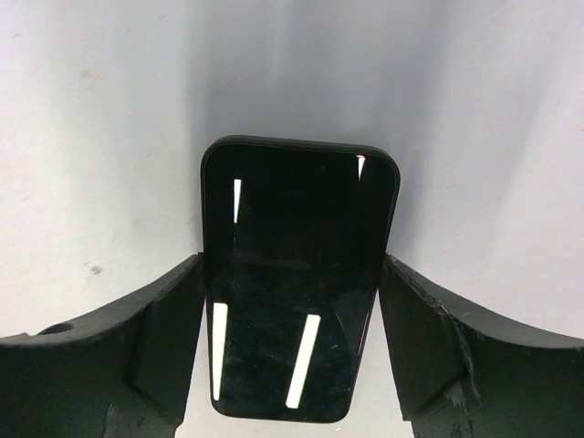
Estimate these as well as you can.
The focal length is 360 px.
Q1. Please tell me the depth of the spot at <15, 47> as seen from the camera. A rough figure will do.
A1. Somewhere near 128 millimetres.

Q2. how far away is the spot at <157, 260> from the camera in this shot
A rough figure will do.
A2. Roughly 161 millimetres.

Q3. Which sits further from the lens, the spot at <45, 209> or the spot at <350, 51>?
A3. The spot at <45, 209>.

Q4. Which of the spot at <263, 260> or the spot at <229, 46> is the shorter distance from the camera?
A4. I'd say the spot at <229, 46>.

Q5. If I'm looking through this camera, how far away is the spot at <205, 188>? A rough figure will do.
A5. Somewhere near 134 millimetres.

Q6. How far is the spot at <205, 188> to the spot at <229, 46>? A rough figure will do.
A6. The distance is about 51 millimetres.

